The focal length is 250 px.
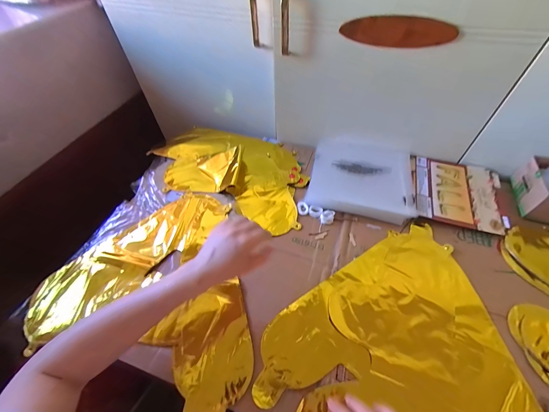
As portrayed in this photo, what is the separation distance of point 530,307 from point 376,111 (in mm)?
485

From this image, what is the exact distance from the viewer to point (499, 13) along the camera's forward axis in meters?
0.529

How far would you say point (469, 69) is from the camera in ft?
1.853

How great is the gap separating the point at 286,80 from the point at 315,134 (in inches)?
5.68

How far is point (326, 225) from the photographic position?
0.522 meters

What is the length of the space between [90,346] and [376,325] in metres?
0.398

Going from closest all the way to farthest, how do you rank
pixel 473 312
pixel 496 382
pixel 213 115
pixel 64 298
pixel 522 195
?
pixel 496 382 → pixel 473 312 → pixel 64 298 → pixel 522 195 → pixel 213 115

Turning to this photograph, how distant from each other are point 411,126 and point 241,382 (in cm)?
65.3

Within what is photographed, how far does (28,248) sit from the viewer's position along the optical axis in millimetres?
748

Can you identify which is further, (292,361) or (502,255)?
(502,255)

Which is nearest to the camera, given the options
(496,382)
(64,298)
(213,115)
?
(496,382)

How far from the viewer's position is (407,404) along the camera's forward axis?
0.346 meters

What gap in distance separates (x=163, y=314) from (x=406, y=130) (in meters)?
0.656

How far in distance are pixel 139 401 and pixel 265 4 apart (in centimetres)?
106.4

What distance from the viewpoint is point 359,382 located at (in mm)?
364

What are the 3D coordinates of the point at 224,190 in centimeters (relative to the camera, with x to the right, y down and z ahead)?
(-11.5, -3.5, 57.9)

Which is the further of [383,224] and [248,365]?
[383,224]

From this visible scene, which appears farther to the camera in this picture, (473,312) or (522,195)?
(522,195)

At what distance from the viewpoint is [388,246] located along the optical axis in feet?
1.604

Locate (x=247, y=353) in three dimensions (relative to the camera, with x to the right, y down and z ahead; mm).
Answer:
(-42, 225, 384)

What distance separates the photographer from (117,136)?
811 millimetres

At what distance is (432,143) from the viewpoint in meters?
0.620

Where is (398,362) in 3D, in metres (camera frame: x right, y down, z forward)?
(0.186, 0.233, 0.376)
